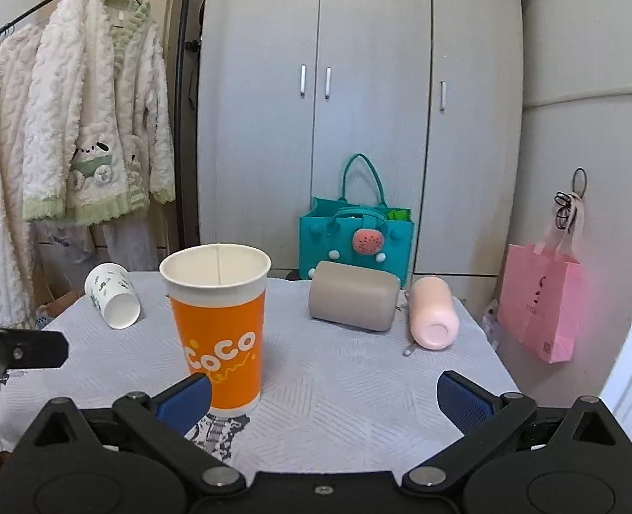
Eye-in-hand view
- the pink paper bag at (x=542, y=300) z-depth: 30.5 in
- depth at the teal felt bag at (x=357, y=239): 34.3 in
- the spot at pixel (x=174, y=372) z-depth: 12.8 in
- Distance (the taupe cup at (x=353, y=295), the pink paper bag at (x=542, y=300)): 25.9 in
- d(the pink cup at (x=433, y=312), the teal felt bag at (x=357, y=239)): 19.6 in
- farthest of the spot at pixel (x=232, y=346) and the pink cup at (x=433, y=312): the pink cup at (x=433, y=312)
